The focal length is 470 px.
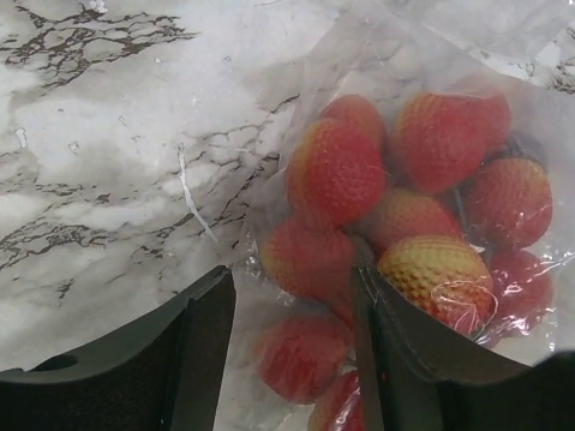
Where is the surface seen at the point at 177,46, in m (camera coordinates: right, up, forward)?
(-0.046, 0.070, 0.198)

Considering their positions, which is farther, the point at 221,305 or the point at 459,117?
the point at 459,117

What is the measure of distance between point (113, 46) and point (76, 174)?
0.173 ft

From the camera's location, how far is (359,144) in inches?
6.39

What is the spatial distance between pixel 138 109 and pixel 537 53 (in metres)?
0.248

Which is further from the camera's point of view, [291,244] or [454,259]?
[291,244]

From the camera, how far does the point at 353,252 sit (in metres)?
0.169

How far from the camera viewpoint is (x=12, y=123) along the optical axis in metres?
0.173

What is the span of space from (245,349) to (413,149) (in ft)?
0.358

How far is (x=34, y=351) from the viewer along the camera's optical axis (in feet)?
0.563

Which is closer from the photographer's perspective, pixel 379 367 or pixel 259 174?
pixel 379 367

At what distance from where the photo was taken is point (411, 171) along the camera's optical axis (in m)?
0.168

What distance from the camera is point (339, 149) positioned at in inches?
6.29

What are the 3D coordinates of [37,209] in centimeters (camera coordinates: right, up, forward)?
(-9.0, 0.2, 17.4)

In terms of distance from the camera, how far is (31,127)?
0.574 ft

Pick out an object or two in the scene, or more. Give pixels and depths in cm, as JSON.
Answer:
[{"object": "lowest berries", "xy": [307, 355], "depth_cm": 16.1}]

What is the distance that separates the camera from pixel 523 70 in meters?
0.284

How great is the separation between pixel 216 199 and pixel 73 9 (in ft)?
0.297
